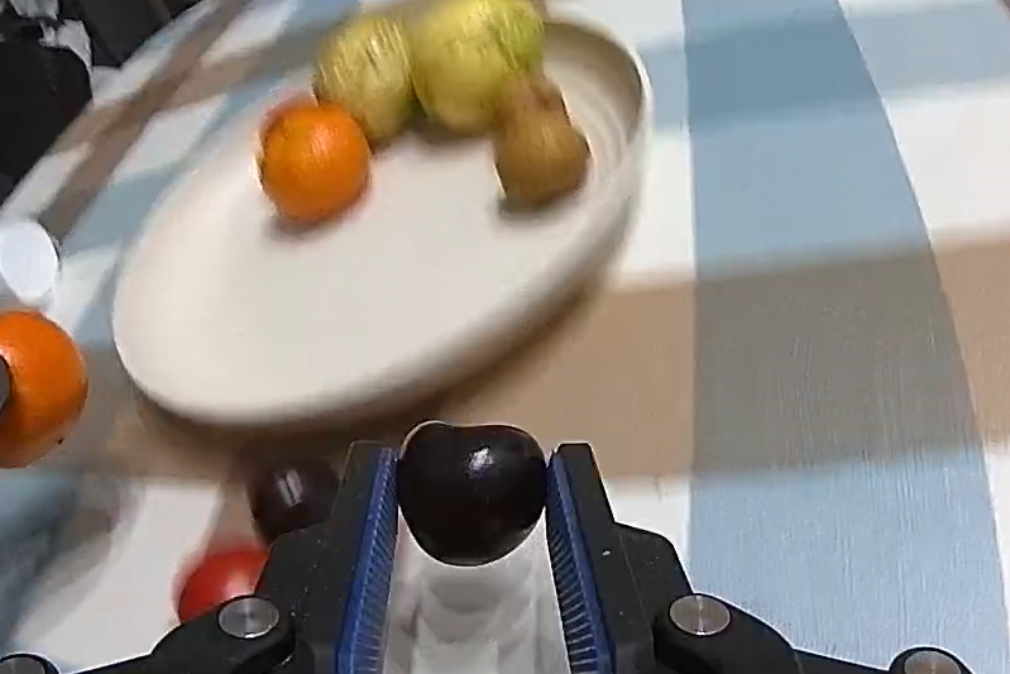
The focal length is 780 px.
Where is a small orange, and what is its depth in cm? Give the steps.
Pixel: (315, 157)
Opposite edges: (262, 183), (363, 132)
Size in pixels = √((363 − 262)² + (183 − 132)²) = 113 px
Real size ≈ 4.0 cm
Depth = focal length × real size ÷ size in pixels = 780 × 4.0 ÷ 113 = 27.6 cm
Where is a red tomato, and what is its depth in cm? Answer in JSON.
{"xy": [224, 574], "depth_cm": 15.8}
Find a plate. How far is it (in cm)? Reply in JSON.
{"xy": [244, 316], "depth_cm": 26.5}
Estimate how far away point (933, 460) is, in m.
0.140
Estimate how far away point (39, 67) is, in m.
0.793
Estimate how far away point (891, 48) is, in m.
0.239
